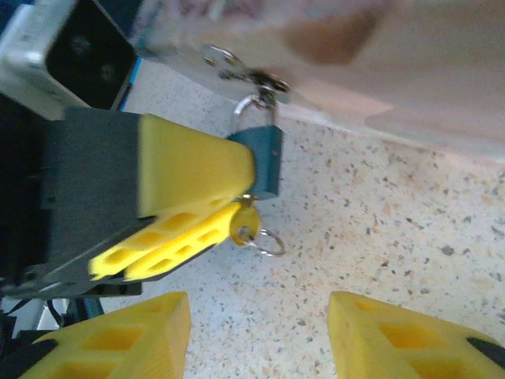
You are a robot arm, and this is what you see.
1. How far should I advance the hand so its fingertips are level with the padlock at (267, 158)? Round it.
4 centimeters
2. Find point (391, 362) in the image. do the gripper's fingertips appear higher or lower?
higher
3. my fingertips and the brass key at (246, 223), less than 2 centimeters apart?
no
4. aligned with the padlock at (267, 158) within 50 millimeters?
yes
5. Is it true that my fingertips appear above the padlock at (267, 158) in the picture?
no
